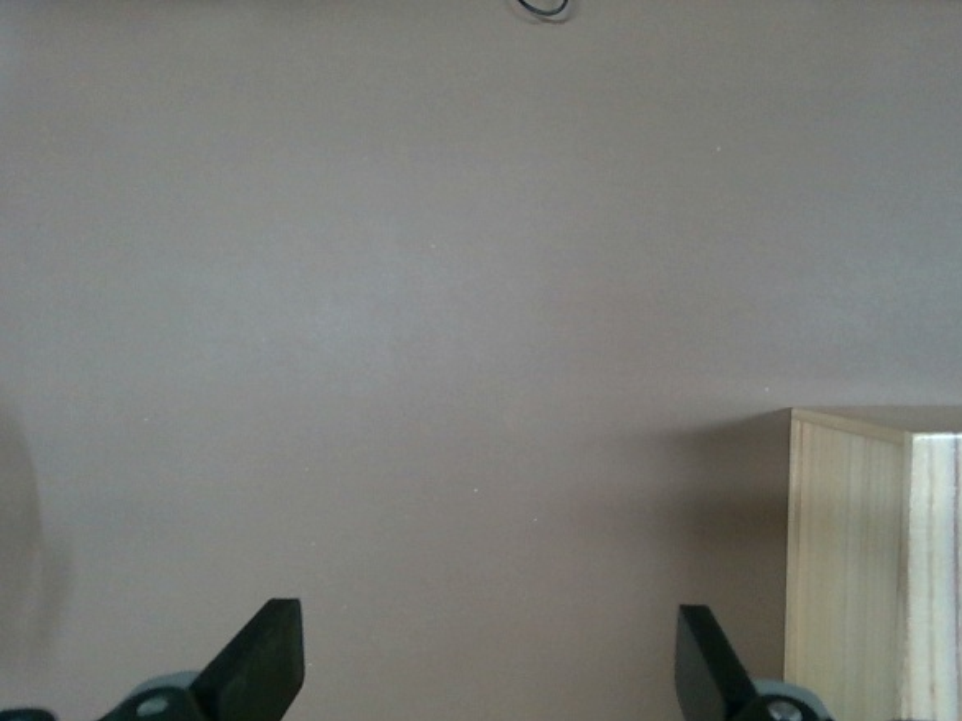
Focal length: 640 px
Determine whether the box at (920,577) is positioned to the right of the gripper in the frame. Yes or no? Answer: yes
Compute the distance along the gripper's forward axis from the finger tips to the box at (920,577). Answer: approximately 243 millimeters
